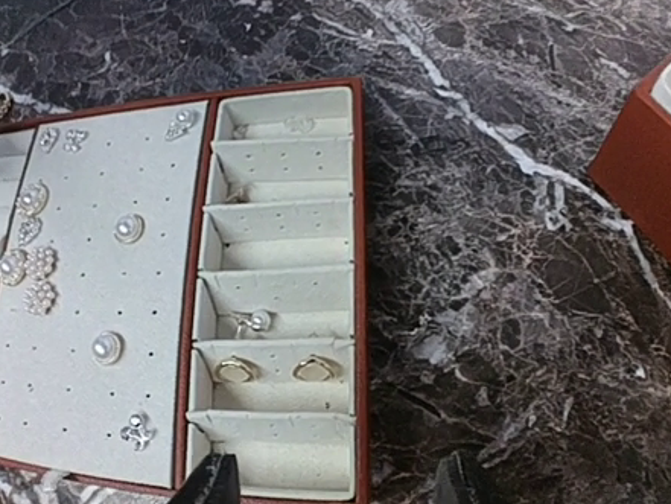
Prompt: If I drew a straight line from the point at (653, 320) to the point at (333, 200), how long would it be (centimeters)?
Response: Straight-line distance, the point at (653, 320) to the point at (333, 200): 12.8 cm.

Prompt: So how far away from us is the point at (410, 341) in this picture (centimeters)?
Response: The distance from the camera to the point at (410, 341) comes out to 18.1 cm.

Prompt: How far is it from the point at (6, 320) over to the point at (225, 192) (centimeters)?
Response: Straight-line distance, the point at (6, 320) to the point at (225, 192): 10.3 cm.

Prompt: Camera-to-point at (6, 320) range (centimeters)?
Response: The distance from the camera to the point at (6, 320) comes out to 17.8 cm.

Prompt: From this vantage point, how far off is the point at (333, 200) (centimeters)?
Response: The point at (333, 200) has a depth from the camera of 17.8 cm.

Prompt: depth from camera for the point at (624, 382)
Use centimeters.
Response: From the viewpoint of this photo, the point at (624, 382) is 16.4 cm away.

Prompt: Please tell me the depth of the point at (225, 192) as seen from the camera. Use centimeters.
Response: The point at (225, 192) appears at a camera distance of 19.1 cm.

